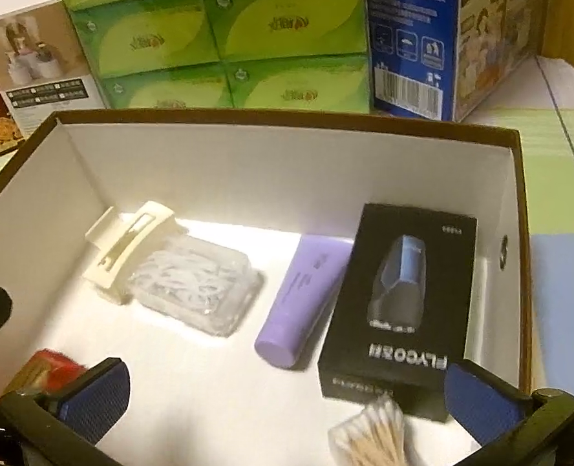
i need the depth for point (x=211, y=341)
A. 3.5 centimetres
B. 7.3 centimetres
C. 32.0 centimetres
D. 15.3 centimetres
C
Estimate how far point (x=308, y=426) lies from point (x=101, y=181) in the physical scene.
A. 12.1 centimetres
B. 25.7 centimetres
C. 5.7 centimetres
B
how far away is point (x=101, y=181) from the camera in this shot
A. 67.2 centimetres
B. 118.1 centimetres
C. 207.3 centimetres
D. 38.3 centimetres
D
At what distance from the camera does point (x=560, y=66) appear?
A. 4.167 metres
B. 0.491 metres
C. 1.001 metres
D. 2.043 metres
B
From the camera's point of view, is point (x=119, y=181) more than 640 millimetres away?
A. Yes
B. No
B
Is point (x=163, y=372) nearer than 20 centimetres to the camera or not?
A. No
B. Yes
A
